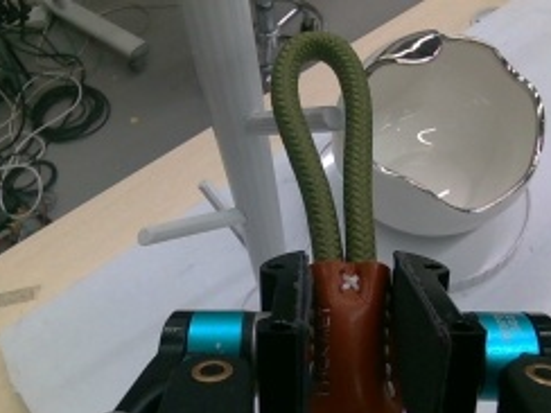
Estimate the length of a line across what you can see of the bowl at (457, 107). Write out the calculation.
True size ≈ 12.8 cm
Opposite edges: (451, 37), (463, 231)
Size in the image = √((463 - 451)² + (231 - 37)²) = 194 px
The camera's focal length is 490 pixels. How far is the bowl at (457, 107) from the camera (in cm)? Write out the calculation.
Depth = focal length × true size / size in the image = 490 × 12.8 / 194 = 32.3 cm
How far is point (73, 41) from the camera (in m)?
1.55
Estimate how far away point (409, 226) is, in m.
0.32
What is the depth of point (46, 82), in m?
1.43
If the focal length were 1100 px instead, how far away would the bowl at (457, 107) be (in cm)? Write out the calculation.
Depth = focal length × true size / size in the image = 1100 × 12.8 / 194 = 72.6 cm
